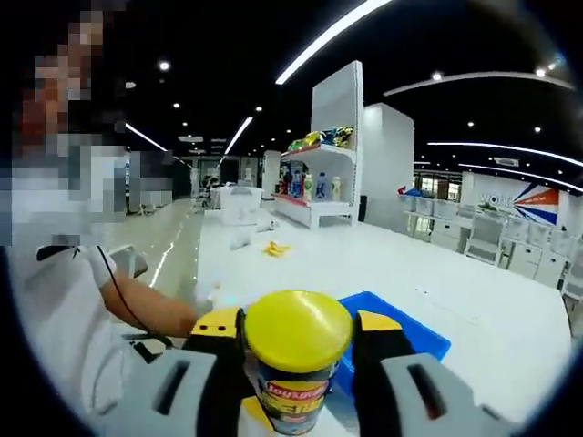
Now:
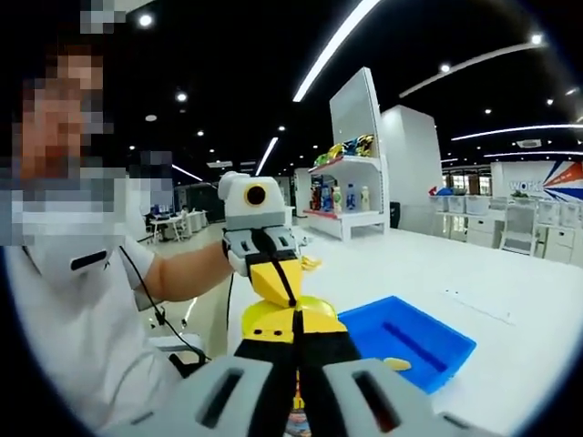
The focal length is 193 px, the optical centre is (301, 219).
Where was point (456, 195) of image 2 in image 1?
[425, 197]
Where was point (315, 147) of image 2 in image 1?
[289, 131]
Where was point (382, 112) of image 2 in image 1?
[364, 107]
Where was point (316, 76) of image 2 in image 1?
[304, 62]
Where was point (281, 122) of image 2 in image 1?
[260, 102]
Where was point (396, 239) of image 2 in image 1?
[365, 233]
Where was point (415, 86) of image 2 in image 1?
[402, 87]
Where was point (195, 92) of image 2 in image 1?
[178, 63]
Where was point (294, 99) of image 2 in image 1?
[277, 81]
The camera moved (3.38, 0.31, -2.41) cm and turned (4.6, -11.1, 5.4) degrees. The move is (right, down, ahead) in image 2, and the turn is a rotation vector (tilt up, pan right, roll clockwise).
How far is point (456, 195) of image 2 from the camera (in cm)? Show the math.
Match in image 1: (425, 197)
Lens distortion: too large to triangulate
Depth by eye: about 196.3 cm
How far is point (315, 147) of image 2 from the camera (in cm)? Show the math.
Match in image 1: (289, 131)
Lens distortion: too large to triangulate
Depth by eye: about 532.1 cm
